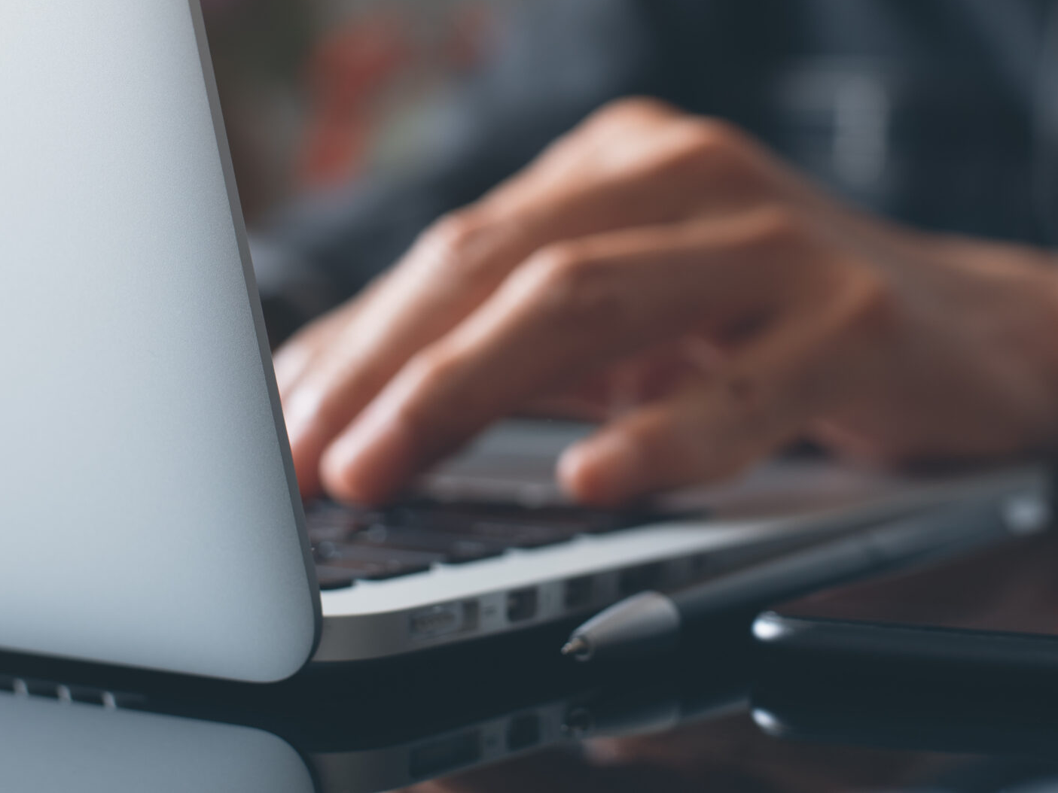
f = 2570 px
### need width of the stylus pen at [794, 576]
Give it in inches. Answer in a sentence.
The true width of the stylus pen at [794, 576] is 0.3 inches.

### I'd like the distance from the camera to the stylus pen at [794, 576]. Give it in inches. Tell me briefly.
The depth of the stylus pen at [794, 576] is 22.9 inches.

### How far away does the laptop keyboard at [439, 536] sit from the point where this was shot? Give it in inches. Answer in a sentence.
The laptop keyboard at [439, 536] has a depth from the camera of 22.3 inches.

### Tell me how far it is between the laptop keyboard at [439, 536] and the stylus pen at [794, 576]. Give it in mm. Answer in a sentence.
The distance separating the laptop keyboard at [439, 536] and the stylus pen at [794, 576] is roughly 81 millimetres.

